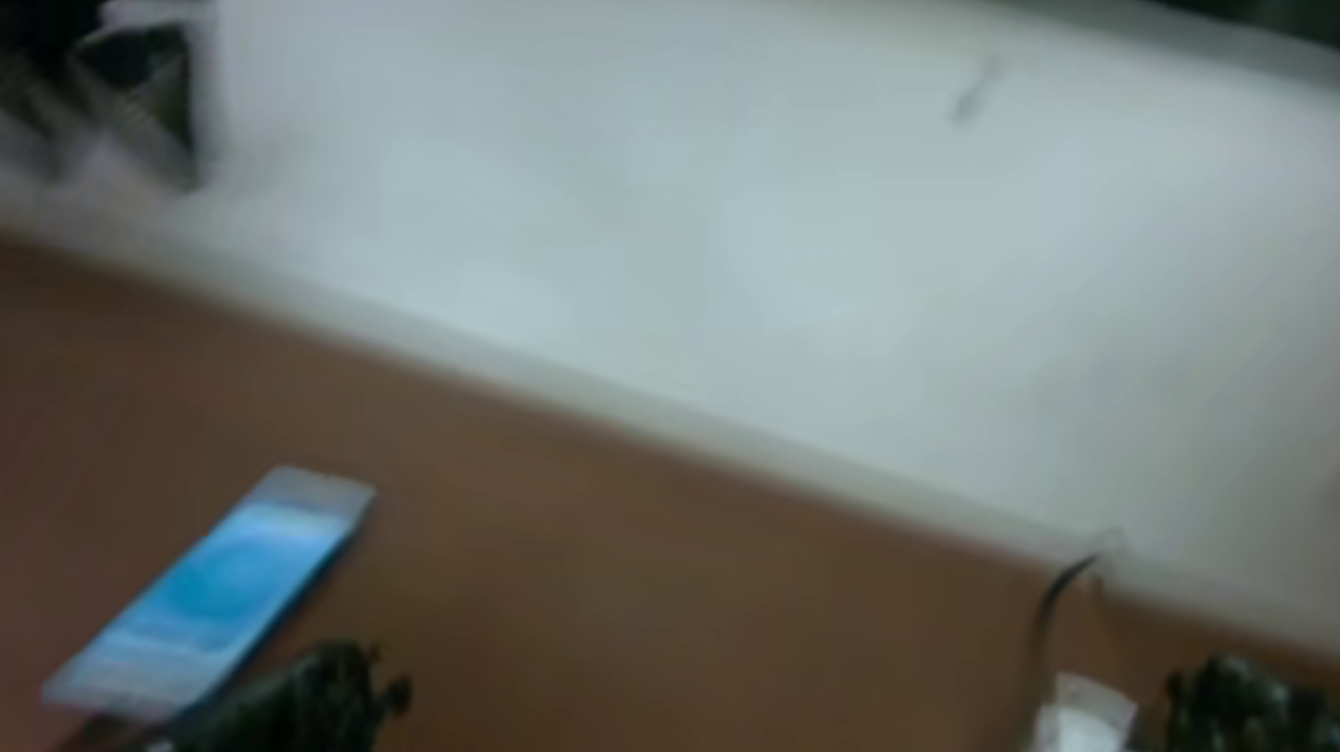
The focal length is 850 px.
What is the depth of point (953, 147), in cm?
58.8
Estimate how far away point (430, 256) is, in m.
0.727
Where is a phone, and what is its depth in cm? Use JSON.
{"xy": [180, 638], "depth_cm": 44.7}
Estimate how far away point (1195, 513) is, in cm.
65.9
